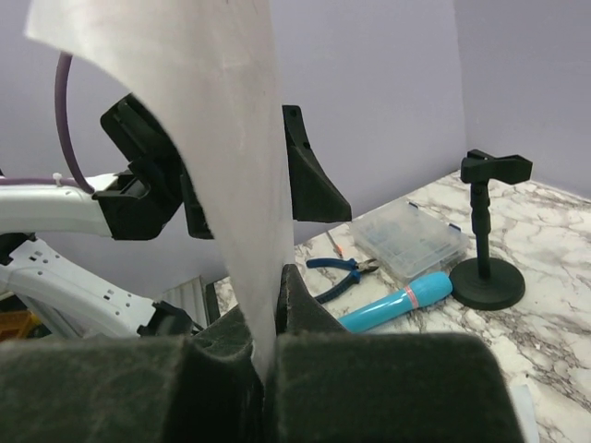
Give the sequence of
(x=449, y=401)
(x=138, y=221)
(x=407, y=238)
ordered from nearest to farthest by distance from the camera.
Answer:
(x=449, y=401)
(x=138, y=221)
(x=407, y=238)

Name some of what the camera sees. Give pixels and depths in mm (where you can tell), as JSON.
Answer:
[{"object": "microphone", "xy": [397, 303], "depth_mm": 558}, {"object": "clear compartment box", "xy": [411, 240]}, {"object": "page", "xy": [231, 138]}]

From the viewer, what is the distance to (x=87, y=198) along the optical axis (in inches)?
14.95

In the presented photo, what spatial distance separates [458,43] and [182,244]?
2.511ft

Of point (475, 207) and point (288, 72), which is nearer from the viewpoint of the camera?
point (475, 207)

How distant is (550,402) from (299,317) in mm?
467

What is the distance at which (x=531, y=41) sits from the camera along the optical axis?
654 mm

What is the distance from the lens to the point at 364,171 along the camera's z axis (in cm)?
86.1

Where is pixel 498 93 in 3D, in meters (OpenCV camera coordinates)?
(0.430, -0.281, 0.770)

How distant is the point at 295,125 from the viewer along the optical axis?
31.0 cm

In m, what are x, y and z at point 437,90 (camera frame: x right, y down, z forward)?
(0.324, -0.311, 0.838)

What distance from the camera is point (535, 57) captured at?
25.99 inches

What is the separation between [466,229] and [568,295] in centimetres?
21.9

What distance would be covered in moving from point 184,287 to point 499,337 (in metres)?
0.635

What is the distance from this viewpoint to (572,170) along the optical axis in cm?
68.7

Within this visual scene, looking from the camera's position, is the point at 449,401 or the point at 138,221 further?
the point at 138,221

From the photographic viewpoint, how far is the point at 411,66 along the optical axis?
0.795 m

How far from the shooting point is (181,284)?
0.839m
